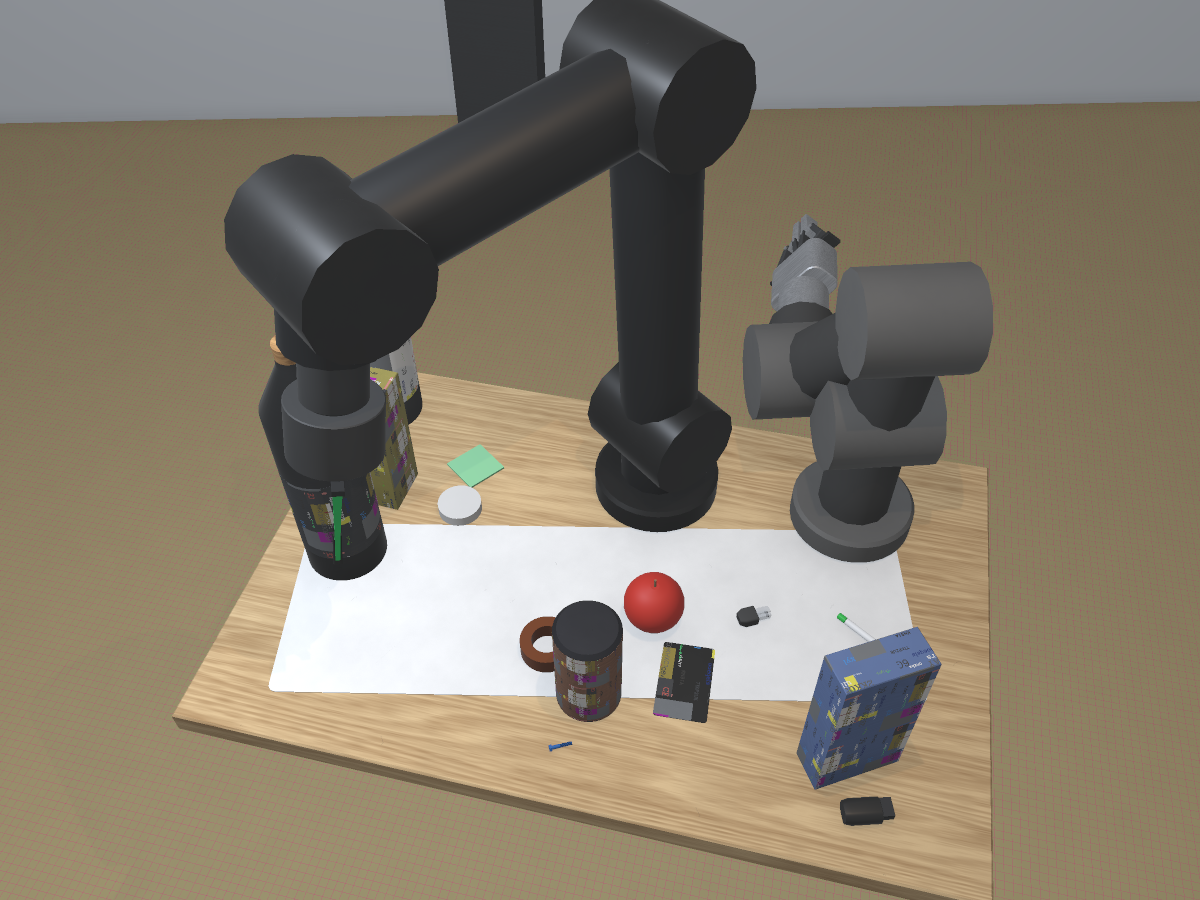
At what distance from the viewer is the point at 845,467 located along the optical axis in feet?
3.530

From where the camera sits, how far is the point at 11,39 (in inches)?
121.23

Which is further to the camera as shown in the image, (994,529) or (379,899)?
(994,529)

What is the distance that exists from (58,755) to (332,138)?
6.639 ft

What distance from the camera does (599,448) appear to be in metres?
1.291

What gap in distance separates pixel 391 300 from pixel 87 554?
5.529 ft

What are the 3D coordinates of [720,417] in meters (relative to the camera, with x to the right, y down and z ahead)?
(0.129, -0.035, 1.125)

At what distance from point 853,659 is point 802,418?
61.08 inches

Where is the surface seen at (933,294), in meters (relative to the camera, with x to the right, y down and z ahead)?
(0.294, -0.137, 0.926)

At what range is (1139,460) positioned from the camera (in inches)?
90.70

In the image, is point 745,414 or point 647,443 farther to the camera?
point 745,414

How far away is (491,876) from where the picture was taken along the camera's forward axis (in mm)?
1698

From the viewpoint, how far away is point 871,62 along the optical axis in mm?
3212

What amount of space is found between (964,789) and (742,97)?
26.10 inches

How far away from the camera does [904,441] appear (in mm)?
1051

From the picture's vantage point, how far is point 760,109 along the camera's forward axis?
331.6 cm

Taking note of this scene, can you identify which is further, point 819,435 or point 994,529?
point 994,529
